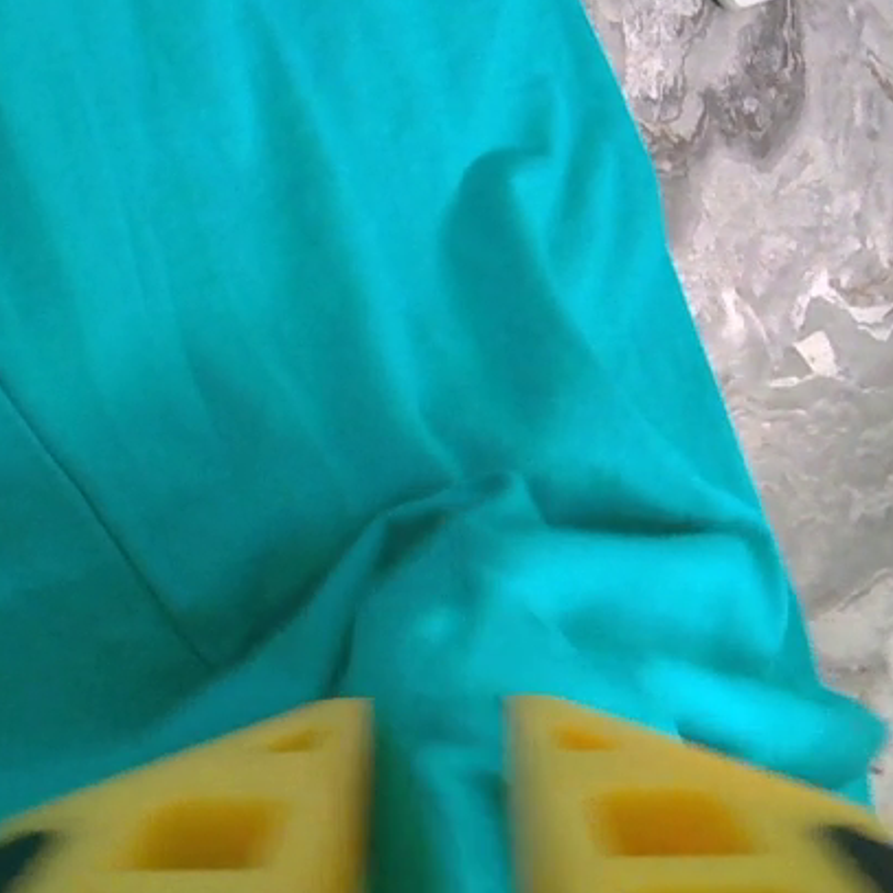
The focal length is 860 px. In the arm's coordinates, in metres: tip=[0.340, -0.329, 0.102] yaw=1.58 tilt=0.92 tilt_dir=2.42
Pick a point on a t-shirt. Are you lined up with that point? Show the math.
T-shirt: at (148, 290)
Going straight down, the gripper lands at: (197, 693)
Offset right in the image ≈ -0.005 m
Offset up in the image ≈ 0.070 m
Image right, in the arm's axes = (cos(yaw), sin(yaw)) = (cos(1.58), sin(1.58)) = (-0.009, 1.000)
Image up, in the arm's axes = (-sin(yaw), cos(yaw)) = (-1.000, -0.009)
Move = offset right * image right + offset up * image up = -0.005 * (-0.009, 1.000) + 0.070 * (-1.000, -0.009) = (-0.070, -0.006) m
New position = tip + move = (0.340, -0.329) + (-0.070, -0.006) = (0.270, -0.335) m
Length of the move = sqrt((-0.070)^2 + (-0.006)^2) = 0.070 m
Lined up (within 0.02 m)? 0.070 >= 0.02, so no
